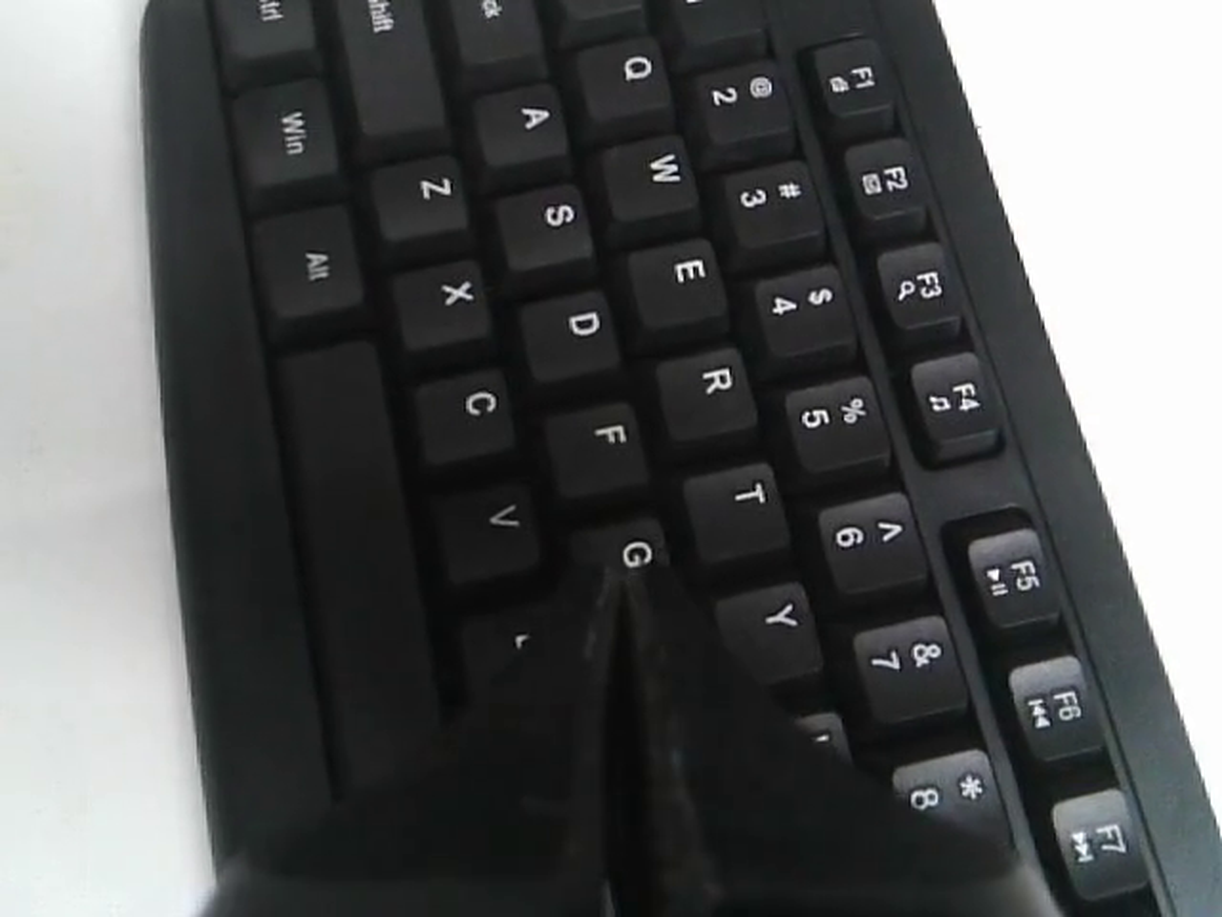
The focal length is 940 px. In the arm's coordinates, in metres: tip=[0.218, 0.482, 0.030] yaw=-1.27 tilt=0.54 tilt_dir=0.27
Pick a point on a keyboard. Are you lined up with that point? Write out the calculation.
Keyboard: at (541, 287)
Spot straight below the gripper: (615, 673)
Gap right in the picture: about -0.013 m
Gap up in the picture: about 0.060 m
Picture right, in the arm's axes = (cos(yaw), sin(yaw)) = (cos(-1.27), sin(-1.27)) = (0.296, -0.955)
Picture up, in the arm's axes = (-sin(yaw), cos(yaw)) = (0.955, 0.296)
Move = gap right * picture right + gap up * picture up = -0.013 * (0.296, -0.955) + 0.060 * (0.955, 0.296) = (0.053, 0.030) m
Target = tip + move = (0.218, 0.482) + (0.053, 0.030) = (0.271, 0.512) m
Distance to move = sqrt(0.053^2 + 0.030^2) = 0.061 m
Lined up (within 0.02 m)? 0.061 >= 0.02, so no
